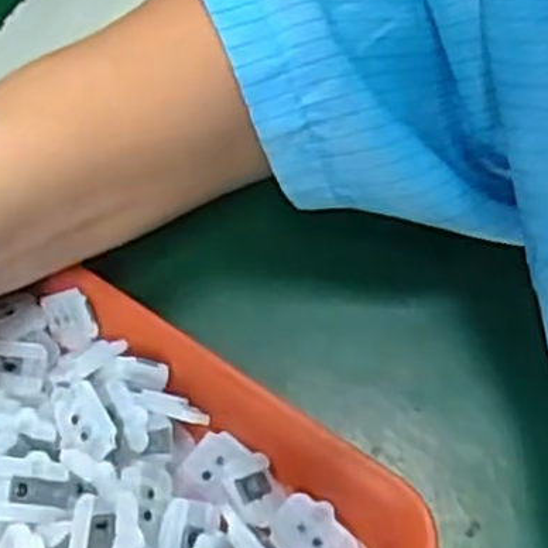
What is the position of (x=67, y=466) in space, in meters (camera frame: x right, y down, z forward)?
(-0.054, 0.050, 0.246)

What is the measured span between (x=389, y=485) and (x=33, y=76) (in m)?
0.136

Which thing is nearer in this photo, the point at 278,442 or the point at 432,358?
the point at 278,442

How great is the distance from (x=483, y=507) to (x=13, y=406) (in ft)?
0.422

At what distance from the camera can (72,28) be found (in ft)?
1.240

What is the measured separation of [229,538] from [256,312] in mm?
78

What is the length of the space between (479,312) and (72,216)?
13.0 centimetres

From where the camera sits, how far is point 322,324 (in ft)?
0.970

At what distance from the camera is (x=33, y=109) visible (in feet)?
0.747

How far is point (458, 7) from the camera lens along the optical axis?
0.266 meters

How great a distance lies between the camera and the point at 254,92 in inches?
10.12

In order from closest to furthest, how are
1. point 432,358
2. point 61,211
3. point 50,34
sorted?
point 61,211
point 432,358
point 50,34

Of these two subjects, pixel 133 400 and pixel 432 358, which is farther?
pixel 432 358

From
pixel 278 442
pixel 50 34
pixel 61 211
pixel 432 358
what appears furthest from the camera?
pixel 50 34

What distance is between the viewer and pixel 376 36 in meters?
0.276

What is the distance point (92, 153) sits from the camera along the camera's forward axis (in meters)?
0.231

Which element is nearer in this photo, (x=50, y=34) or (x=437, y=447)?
(x=437, y=447)

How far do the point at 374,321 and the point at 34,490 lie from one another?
11.5 centimetres

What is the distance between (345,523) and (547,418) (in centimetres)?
6.8

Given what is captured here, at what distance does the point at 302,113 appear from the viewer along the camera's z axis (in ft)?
0.854

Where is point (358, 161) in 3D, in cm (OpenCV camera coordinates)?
(2.3, -3.1, 26.7)

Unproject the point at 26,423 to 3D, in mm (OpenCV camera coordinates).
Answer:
(-66, 39, 250)

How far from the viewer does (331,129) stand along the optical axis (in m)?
0.262
